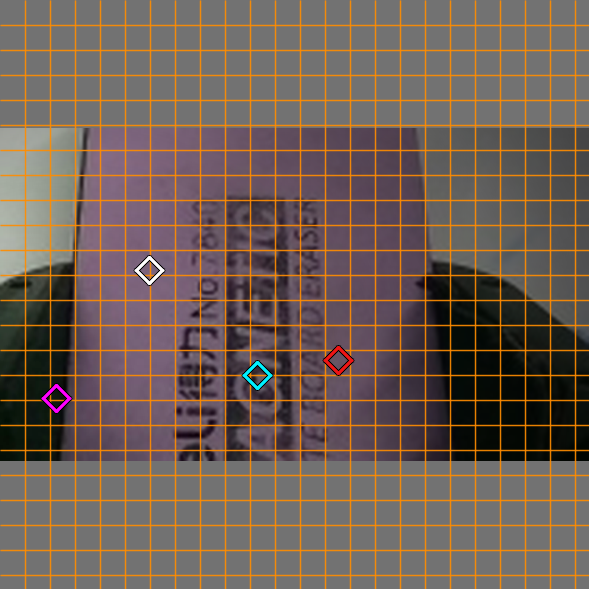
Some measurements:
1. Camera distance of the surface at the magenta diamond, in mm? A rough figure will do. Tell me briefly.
Looks like 77 millimeters.
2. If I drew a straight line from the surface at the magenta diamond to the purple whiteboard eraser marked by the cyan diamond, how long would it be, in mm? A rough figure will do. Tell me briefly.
Best guess: 24 millimeters.
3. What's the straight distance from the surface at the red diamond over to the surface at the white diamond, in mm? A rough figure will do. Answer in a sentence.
I'd say 26 millimeters.
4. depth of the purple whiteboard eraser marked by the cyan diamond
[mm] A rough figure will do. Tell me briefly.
Looks like 84 millimeters.
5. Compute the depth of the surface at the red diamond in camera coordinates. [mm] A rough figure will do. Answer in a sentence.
Its depth is about 86 millimeters.
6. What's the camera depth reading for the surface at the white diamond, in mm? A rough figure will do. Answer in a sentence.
That's 87 millimeters.
